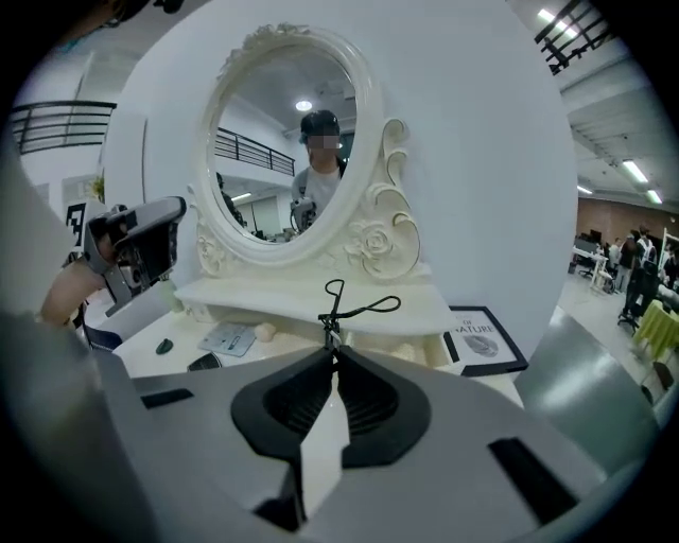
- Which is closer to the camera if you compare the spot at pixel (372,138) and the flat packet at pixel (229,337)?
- The spot at pixel (372,138) is nearer.
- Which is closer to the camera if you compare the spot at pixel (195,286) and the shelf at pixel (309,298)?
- The shelf at pixel (309,298) is nearer.
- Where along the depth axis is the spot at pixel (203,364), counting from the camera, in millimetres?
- About 222 mm from the camera.
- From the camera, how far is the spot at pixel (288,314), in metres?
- About 0.273 m.
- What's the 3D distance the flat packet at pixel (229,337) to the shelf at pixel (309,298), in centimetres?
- 23.0 cm or so.
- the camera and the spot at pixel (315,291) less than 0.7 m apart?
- Yes
